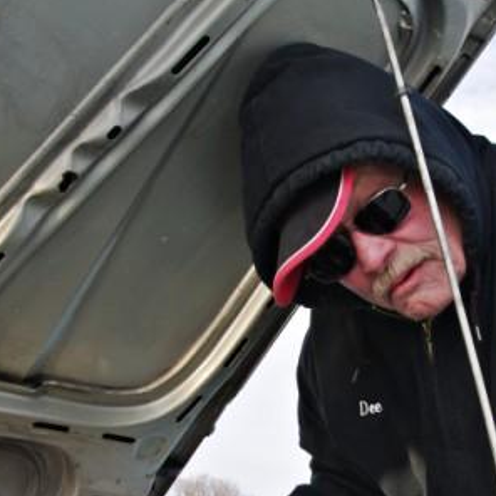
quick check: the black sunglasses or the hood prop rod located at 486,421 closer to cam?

Looking at the black sunglasses and the hood prop rod located at 486,421, the camera sits closer to the hood prop rod.

